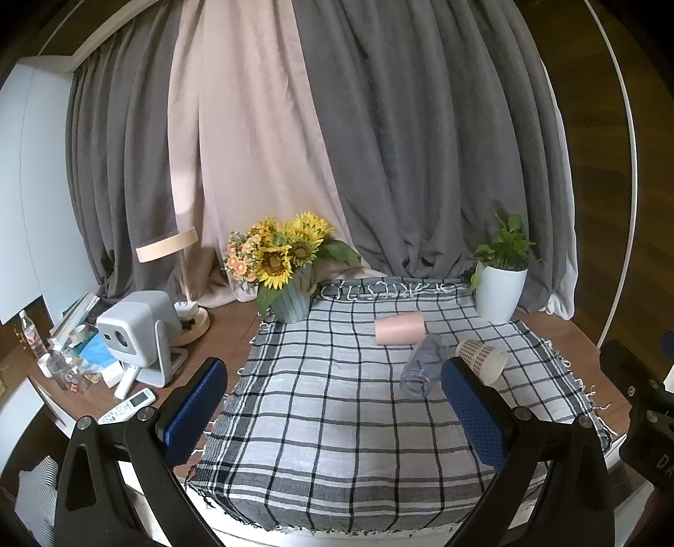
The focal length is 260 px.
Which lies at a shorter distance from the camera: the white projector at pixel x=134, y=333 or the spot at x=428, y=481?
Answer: spot at x=428, y=481
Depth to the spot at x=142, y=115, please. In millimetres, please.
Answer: 523
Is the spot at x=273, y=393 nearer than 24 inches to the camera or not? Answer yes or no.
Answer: yes
